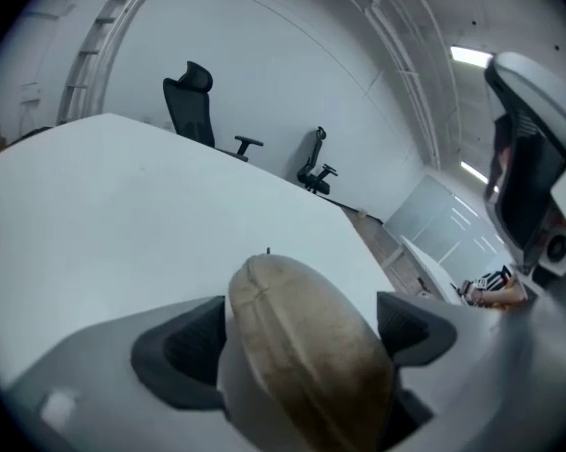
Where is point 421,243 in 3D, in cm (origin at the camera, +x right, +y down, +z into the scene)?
(393.8, 52.4, 328.4)

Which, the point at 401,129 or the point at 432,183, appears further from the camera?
the point at 432,183

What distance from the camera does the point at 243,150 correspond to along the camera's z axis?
1139mm

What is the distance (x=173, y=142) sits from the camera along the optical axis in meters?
0.283

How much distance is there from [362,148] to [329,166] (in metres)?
0.757

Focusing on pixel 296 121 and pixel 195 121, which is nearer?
pixel 195 121

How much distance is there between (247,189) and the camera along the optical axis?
0.294 meters

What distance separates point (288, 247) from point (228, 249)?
0.093m

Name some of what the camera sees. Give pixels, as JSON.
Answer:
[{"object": "case", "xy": [308, 355]}]

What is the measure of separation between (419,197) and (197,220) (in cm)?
536.3

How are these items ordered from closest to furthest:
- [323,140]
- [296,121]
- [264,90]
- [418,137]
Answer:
[264,90]
[296,121]
[323,140]
[418,137]

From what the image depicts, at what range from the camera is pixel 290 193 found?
1.264 ft

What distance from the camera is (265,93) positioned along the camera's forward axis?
4.697 ft

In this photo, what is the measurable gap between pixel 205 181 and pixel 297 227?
187 millimetres

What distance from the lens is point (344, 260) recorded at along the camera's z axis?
0.910 feet

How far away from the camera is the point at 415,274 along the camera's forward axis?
2.591 meters

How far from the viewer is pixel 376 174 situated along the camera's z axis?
2.815 meters

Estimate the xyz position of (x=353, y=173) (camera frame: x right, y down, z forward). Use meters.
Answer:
(1.347, -1.010, 2.616)
